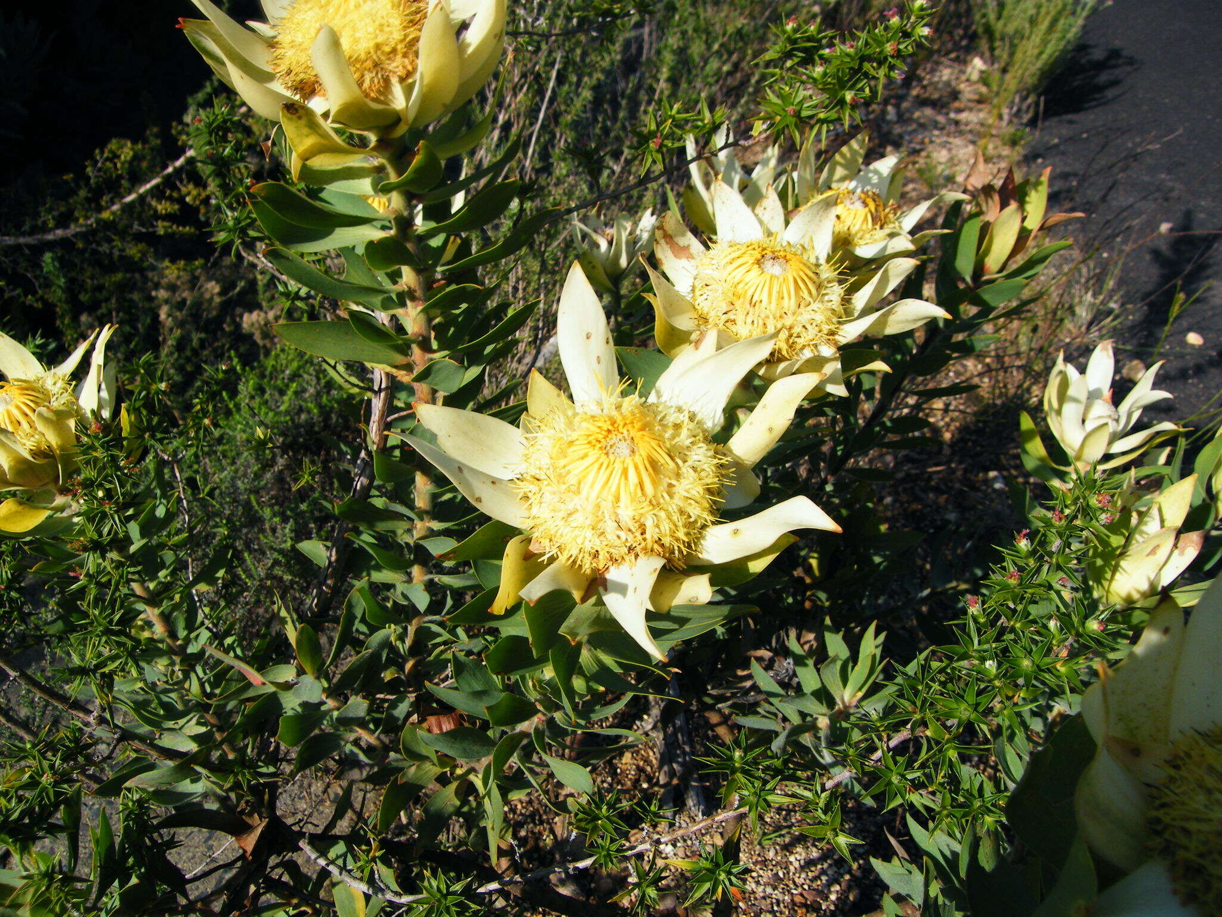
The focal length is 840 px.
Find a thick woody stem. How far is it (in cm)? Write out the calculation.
Pixel: (419, 354)
Edge pixels: (401, 160), (426, 575)
Apparent size = √((426 − 401)² + (575 − 160)²) = 416 px
Physical size ≈ 13.1 cm
Distance = focal length × physical size ÷ apparent size = 840 × 13.1 ÷ 416 = 26.5 cm
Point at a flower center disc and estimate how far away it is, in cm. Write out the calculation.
Pixel: (619, 483)
Edge pixels: (516, 488), (724, 476)
Apparent size = √((724 − 516)² + (488 − 476)²) = 208 px
Physical size ≈ 6.0 cm
Distance = focal length × physical size ÷ apparent size = 840 × 6.0 ÷ 208 = 24.2 cm
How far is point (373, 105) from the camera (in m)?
0.218
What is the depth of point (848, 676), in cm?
33.4
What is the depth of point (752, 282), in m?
0.294
